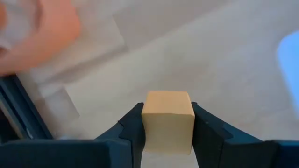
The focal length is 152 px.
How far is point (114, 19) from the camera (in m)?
0.187
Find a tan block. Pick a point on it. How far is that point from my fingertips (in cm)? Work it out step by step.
Where the fingertips would meet: pixel (164, 112), depth ≈ 11.0 cm
Tan block: pixel (167, 118), depth ≈ 8.1 cm
Forward = object depth − fingertip depth = 8.1 − 11.0 = -2.9 cm
Right of the fingertips ≈ -0.1 cm
Down from the fingertips ≈ -0.1 cm
Straight-line distance = √(forward² + right² + down²) = √((-2.9)² + (-0.1)² + (-0.1)²) = 2.9 cm
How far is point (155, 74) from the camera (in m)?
0.194
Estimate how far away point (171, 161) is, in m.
0.213
